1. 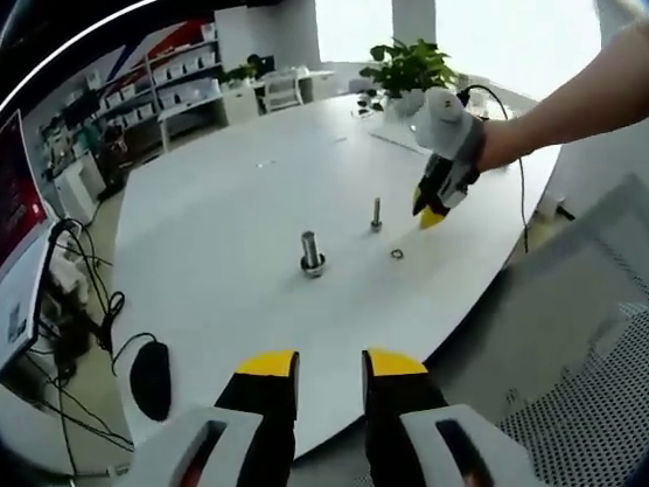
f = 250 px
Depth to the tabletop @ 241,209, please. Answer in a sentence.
The camera sees the tabletop @ 241,209 at a depth of 50.4 centimetres.
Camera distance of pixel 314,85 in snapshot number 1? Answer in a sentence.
Seen from the camera, pixel 314,85 in snapshot number 1 lies at a depth of 280.9 centimetres.
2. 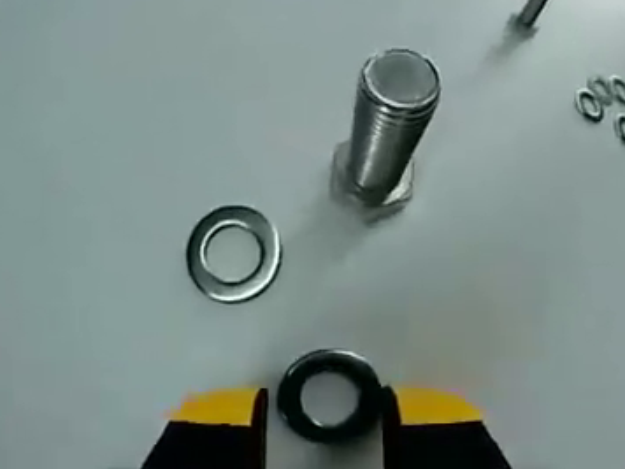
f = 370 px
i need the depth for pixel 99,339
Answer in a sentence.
The depth of pixel 99,339 is 13.3 centimetres.
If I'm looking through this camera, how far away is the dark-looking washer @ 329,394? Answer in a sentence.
The dark-looking washer @ 329,394 lies at roughly 12.7 centimetres from the camera.
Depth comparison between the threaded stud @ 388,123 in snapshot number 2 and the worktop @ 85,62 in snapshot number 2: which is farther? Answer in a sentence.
When the threaded stud @ 388,123 in snapshot number 2 and the worktop @ 85,62 in snapshot number 2 are compared by camera distance, the farther is the worktop.
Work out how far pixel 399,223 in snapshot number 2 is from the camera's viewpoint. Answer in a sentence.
Seen from the camera, pixel 399,223 in snapshot number 2 lies at a depth of 13.9 centimetres.
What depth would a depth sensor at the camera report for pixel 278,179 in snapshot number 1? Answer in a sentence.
Relative to the camera, pixel 278,179 in snapshot number 1 sits at a depth of 58.2 centimetres.
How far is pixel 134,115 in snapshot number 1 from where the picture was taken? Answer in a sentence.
Looking through the camera, pixel 134,115 in snapshot number 1 is about 334.5 centimetres away.
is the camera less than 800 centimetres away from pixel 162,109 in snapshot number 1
yes
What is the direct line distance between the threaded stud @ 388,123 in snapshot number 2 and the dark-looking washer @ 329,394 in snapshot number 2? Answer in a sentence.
From the threaded stud @ 388,123 in snapshot number 2 to the dark-looking washer @ 329,394 in snapshot number 2 it is 9.5 centimetres.
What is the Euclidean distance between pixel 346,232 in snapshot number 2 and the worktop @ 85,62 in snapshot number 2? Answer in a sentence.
A string stretched from pixel 346,232 in snapshot number 2 to the worktop @ 85,62 in snapshot number 2 would measure 17.4 centimetres.
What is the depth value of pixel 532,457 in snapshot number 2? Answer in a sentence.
Pixel 532,457 in snapshot number 2 has a depth from the camera of 11.6 centimetres.
